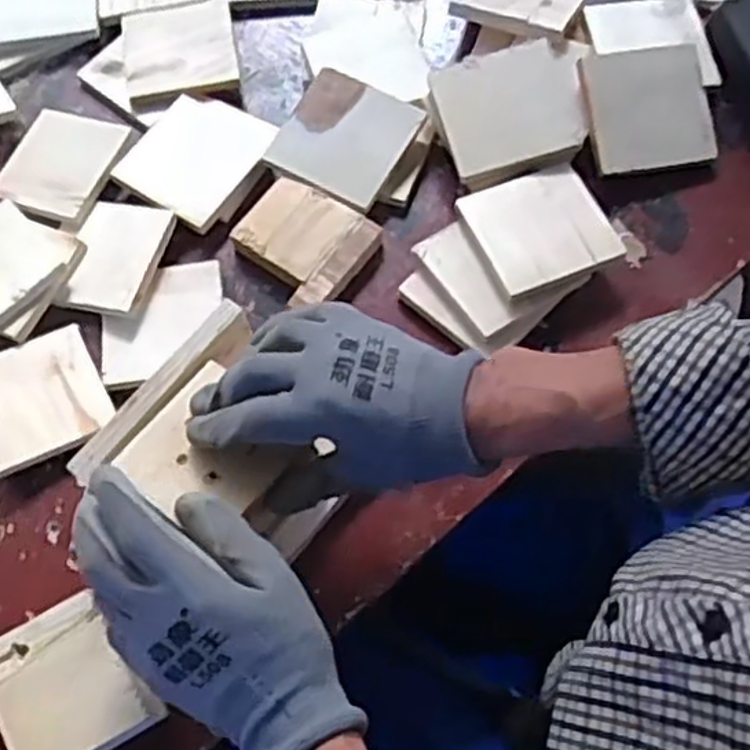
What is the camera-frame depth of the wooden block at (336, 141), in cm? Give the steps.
Opposite edges: (292, 113), (399, 167)
Actual size across the line of sight ≈ 9.0 cm
Size in pixels = √((399 − 292)² + (167 − 113)²) = 120 px
Focal length ≈ 910 px
Depth = focal length × actual size / size in pixels = 910 × 9.0 / 120 = 68.2 cm
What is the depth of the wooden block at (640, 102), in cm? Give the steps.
Opposite edges: (586, 109), (710, 110)
Actual size across the line of sight ≈ 9.4 cm
Size in pixels = √((710 − 586)² + (110 − 109)²) = 124 px
Depth = focal length × actual size / size in pixels = 910 × 9.4 / 124 = 69.0 cm
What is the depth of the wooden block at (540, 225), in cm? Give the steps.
Opposite edges: (480, 251), (600, 207)
Actual size across the line of sight ≈ 9.0 cm
Size in pixels = √((600 − 480)² + (251 − 207)²) = 128 px
Depth = focal length × actual size / size in pixels = 910 × 9.0 / 128 = 64.0 cm
